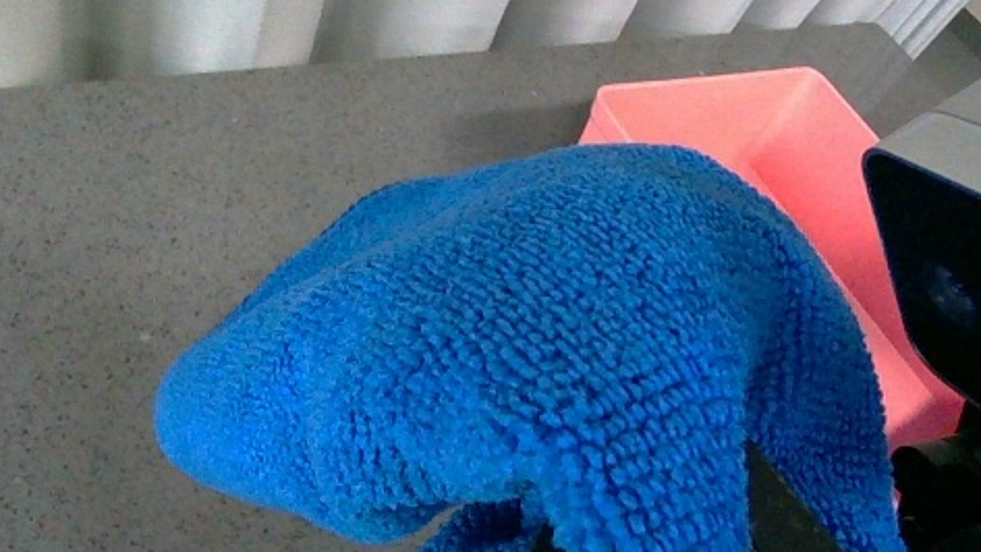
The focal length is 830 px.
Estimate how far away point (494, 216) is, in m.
0.094
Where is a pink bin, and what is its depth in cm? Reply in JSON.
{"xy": [747, 131], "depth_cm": 69.9}
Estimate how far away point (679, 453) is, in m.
0.071
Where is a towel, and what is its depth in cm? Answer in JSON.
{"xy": [540, 330], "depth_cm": 7.7}
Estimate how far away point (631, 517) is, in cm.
6.7
